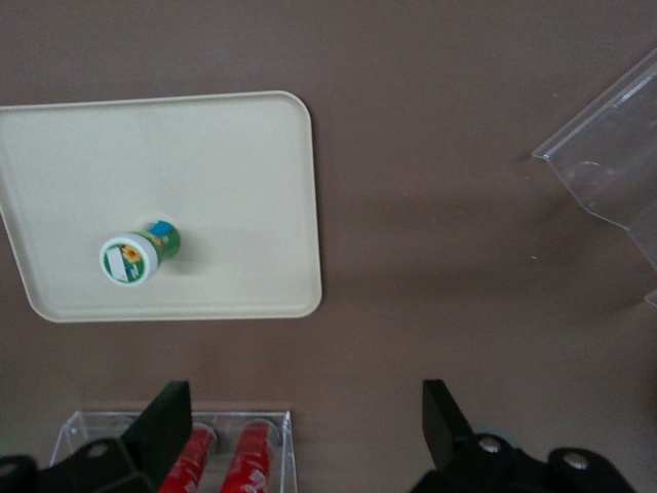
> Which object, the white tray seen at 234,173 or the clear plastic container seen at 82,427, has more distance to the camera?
The clear plastic container
